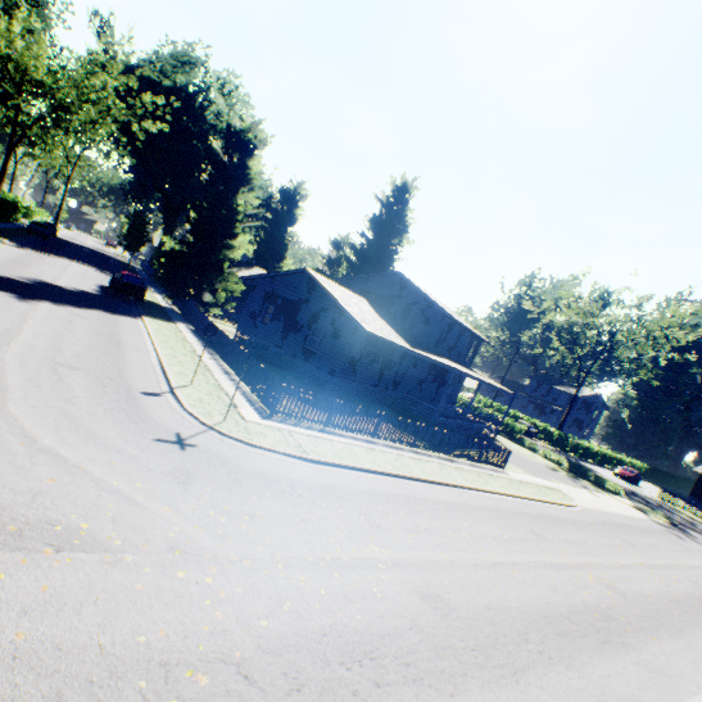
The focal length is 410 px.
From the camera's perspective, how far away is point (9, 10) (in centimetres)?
3187

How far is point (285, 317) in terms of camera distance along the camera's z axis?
28.2 m

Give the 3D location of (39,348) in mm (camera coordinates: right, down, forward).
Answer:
(-9342, -54, 12212)

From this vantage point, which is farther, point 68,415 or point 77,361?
point 77,361

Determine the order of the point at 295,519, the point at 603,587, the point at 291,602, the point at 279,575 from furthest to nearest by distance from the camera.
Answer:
the point at 603,587, the point at 295,519, the point at 279,575, the point at 291,602

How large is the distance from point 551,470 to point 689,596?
17791 mm

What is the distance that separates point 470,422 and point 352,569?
25703 millimetres

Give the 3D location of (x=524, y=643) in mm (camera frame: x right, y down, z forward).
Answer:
(3217, 5444, 7385)

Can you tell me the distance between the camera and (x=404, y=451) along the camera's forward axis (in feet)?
58.9

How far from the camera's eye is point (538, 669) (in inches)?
268

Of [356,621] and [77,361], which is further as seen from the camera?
[77,361]

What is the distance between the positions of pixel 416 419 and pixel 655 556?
15.0 meters

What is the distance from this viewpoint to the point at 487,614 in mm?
7850

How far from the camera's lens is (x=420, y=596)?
7517 mm

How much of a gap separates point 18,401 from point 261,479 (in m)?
5.39

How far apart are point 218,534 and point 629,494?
139 feet

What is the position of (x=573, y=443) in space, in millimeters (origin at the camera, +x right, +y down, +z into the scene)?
(28584, 12004, 52666)

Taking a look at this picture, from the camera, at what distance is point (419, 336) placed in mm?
33388

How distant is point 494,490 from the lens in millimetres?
17475

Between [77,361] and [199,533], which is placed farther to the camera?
[77,361]

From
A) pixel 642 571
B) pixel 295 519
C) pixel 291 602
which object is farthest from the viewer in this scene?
pixel 642 571

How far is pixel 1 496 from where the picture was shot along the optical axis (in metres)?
5.71

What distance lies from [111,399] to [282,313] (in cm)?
1829
